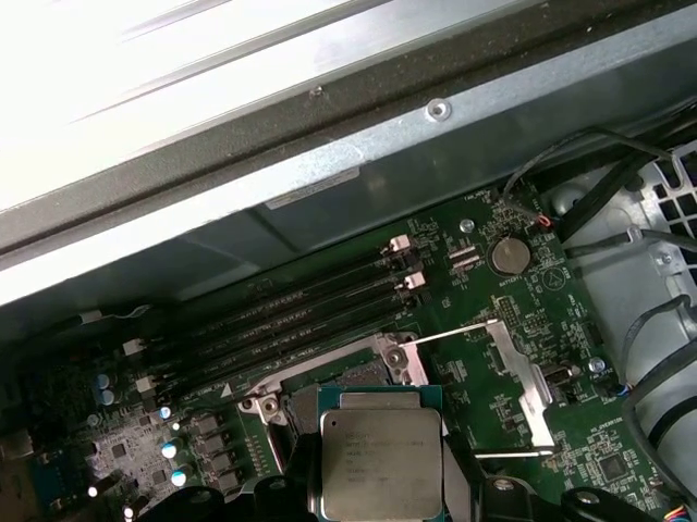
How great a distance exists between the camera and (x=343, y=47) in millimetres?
267

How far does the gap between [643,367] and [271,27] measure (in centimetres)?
29.8

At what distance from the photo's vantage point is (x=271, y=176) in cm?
8.8

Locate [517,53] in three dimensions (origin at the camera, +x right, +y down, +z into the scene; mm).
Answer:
(36, -44, 89)

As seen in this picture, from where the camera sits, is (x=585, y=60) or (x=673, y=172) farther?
(x=673, y=172)

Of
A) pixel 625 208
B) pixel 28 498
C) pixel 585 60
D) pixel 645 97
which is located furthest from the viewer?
pixel 625 208

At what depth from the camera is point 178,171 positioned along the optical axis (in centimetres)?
8.8

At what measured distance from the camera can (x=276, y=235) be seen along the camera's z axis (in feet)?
0.570

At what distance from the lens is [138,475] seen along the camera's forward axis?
0.230 m

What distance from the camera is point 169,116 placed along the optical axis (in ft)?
0.888

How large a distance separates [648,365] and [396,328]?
0.467 ft

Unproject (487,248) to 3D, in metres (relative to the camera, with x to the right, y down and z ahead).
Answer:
(0.076, -0.010, 0.234)

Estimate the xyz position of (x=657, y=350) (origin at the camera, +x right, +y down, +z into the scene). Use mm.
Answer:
(173, 47, 238)

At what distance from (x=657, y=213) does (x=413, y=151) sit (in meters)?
0.188

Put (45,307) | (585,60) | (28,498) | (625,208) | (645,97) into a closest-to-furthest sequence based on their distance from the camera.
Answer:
(585,60)
(45,307)
(645,97)
(28,498)
(625,208)

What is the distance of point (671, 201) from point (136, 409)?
1.016 ft

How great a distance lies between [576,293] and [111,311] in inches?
9.34

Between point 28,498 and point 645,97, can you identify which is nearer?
point 645,97

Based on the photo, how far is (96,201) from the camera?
87 mm

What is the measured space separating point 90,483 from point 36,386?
0.199 feet

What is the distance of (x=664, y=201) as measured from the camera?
233mm

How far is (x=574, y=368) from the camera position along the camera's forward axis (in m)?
0.217

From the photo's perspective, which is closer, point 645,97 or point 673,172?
point 645,97
